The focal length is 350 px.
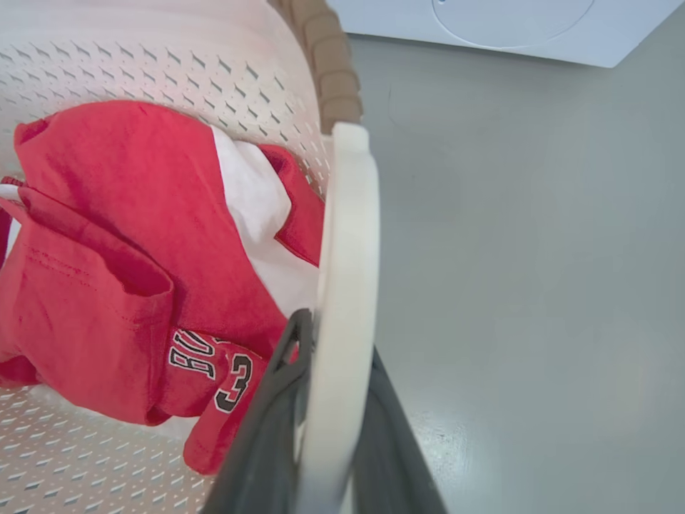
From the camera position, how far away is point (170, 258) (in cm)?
17.2

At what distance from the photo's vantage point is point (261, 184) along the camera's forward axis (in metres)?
0.17

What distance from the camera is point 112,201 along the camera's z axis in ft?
0.57

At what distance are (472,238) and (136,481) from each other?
24.4 cm

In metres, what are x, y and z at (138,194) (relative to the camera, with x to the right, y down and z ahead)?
(-0.106, -0.032, 0.173)

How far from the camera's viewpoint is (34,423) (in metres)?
0.20

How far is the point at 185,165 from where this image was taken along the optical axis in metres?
0.17

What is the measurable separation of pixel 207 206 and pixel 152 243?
1.43 inches

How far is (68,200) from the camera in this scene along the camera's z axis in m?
0.17

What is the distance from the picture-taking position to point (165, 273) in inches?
6.75

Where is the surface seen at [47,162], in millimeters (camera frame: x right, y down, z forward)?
(-154, -50, 167)

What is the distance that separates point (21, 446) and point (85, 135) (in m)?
0.19

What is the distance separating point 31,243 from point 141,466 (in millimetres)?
140

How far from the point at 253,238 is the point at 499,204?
0.15 meters

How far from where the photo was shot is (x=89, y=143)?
16.8 centimetres

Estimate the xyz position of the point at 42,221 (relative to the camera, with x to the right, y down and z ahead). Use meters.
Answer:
(-0.158, -0.019, 0.169)

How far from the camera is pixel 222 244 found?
0.17 meters

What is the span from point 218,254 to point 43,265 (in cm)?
8.9
